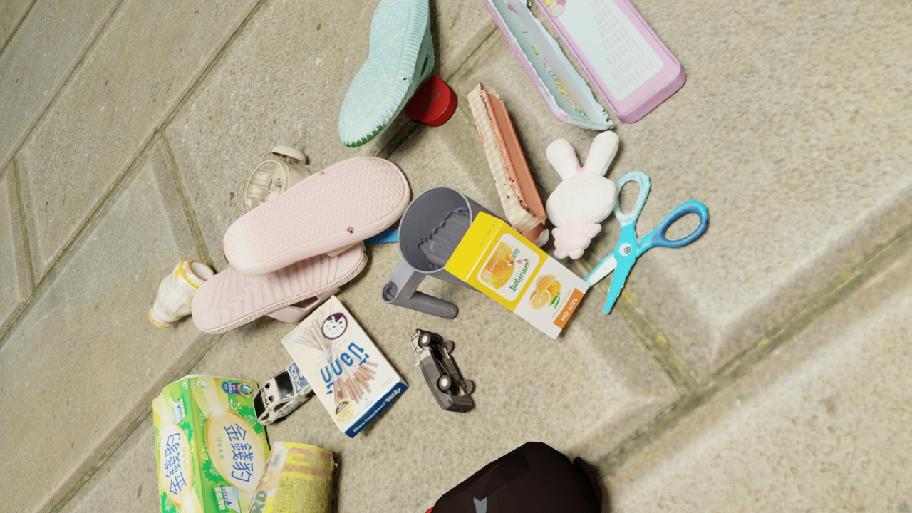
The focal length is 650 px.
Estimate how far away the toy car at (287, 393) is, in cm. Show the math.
Edges: (256, 415), (306, 379)
Physical size ~ 7.3 cm
Size in pixels = sqrt((306 - 256)**2 + (415 - 379)**2) = 62 px
Depth = focal length * physical size / size in pixels = 650 * 7.3 / 62 = 76.5 cm
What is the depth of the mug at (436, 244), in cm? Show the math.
Edges: (454, 188), (420, 312)
Physical size ~ 12.5 cm
Size in pixels = sqrt((454 - 420)**2 + (312 - 188)**2) = 129 px
Depth = focal length * physical size / size in pixels = 650 * 12.5 / 129 = 63.0 cm
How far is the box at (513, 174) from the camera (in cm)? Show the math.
Edges: (478, 83), (537, 244)
Physical size ~ 16.9 cm
Size in pixels = sqrt((537 - 478)**2 + (244 - 83)**2) = 171 px
Depth = focal length * physical size / size in pixels = 650 * 16.9 / 171 = 64.2 cm
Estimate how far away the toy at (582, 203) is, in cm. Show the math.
Edges: (563, 139), (561, 259)
Physical size ~ 11.2 cm
Size in pixels = sqrt((563 - 561)**2 + (259 - 139)**2) = 120 px
Depth = focal length * physical size / size in pixels = 650 * 11.2 / 120 = 60.7 cm
